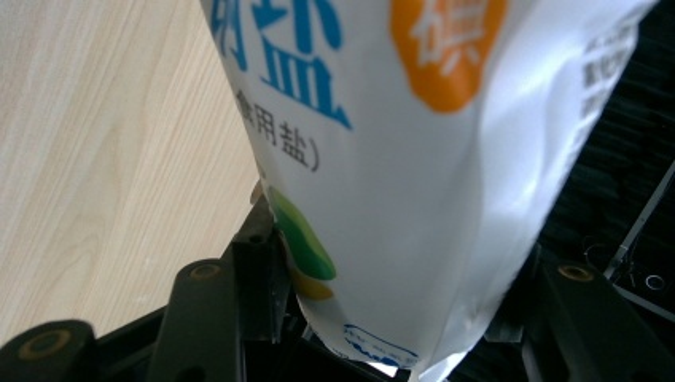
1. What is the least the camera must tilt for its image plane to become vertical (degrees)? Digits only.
7
